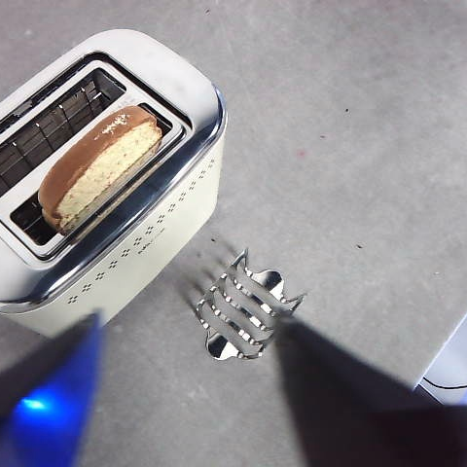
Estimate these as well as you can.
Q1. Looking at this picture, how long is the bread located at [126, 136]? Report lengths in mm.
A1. ~101 mm

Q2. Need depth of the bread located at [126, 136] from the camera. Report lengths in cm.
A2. ~29.8 cm

